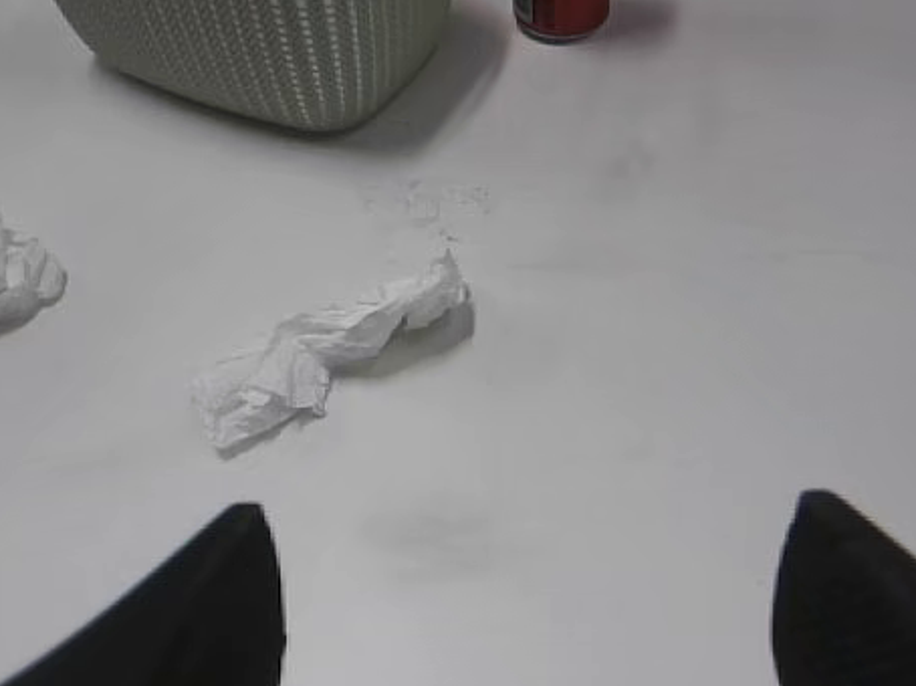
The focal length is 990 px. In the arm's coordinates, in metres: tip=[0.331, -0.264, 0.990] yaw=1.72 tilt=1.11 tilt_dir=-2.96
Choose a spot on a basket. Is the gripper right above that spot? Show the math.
Basket: pixel (299, 27)
Spot straight below the gripper: below the picture
Error right in the picture ≈ -0.104 m
Error up in the picture ≈ 0.343 m
Picture right, in the arm's axes = (cos(yaw), sin(yaw)) = (cos(1.72), sin(1.72)) = (-0.149, 0.989)
Picture up, in the arm's axes = (-sin(yaw), cos(yaw)) = (-0.989, -0.149)
Move = error right × picture right + error up × picture up = -0.104 × (-0.149, 0.989) + 0.343 × (-0.989, -0.149) = (-0.324, -0.154) m
Goal = tip + move = (0.331, -0.264) + (-0.324, -0.154) = (0.007, -0.418) m
Length of the move = √((-0.324)² + (-0.154)²) = 0.359 m
Lined up (within 0.02 m)? 0.359 ≥ 0.02, so no
